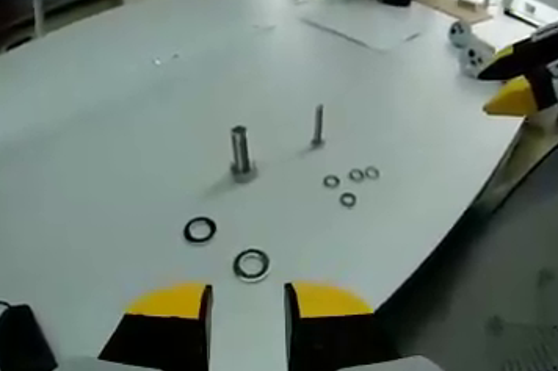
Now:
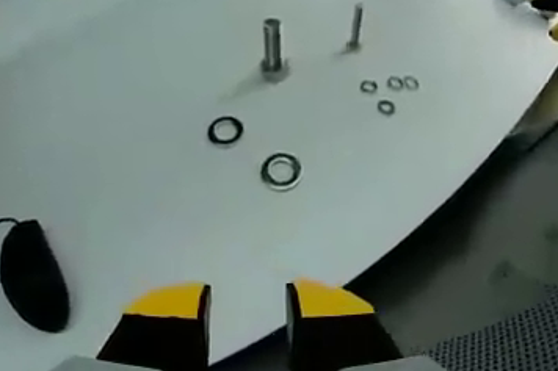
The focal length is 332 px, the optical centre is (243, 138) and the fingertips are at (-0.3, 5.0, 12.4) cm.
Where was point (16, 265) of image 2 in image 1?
[9, 346]
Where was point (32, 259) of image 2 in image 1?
[25, 341]
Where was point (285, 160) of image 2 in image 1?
[255, 255]
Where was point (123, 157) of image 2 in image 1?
[106, 252]
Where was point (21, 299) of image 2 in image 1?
out of view
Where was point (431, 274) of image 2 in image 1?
[412, 339]
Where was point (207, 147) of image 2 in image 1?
[183, 246]
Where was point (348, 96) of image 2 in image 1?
[312, 191]
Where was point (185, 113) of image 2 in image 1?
[162, 213]
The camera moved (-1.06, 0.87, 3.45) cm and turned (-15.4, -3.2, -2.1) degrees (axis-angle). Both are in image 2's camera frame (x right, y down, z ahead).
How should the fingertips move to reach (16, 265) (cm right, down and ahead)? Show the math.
Same point in image 1: (9, 346)
Lens distortion: too large to triangulate
Depth ≈ 23.3 cm
Right of the camera ≈ -20.5 cm
Down from the camera ≈ 11.5 cm
From the fingertips = (right, down, depth) - fingertips = (-20.5, 11.5, 23.3) - (-0.3, 5.0, 12.4) = (-20.2, 6.5, 10.9) cm
Between the fingers? no
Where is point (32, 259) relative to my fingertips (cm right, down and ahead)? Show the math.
Same point in image 1: (25, 341)
Lens distortion: too large to triangulate
Depth ≈ 24.3 cm
Right of the camera ≈ -19.2 cm
Down from the camera ≈ 11.0 cm
From the fingertips = (right, down, depth) - fingertips = (-19.2, 11.0, 24.3) - (-0.3, 5.0, 12.4) = (-18.9, 6.0, 11.9) cm
Between the fingers? no
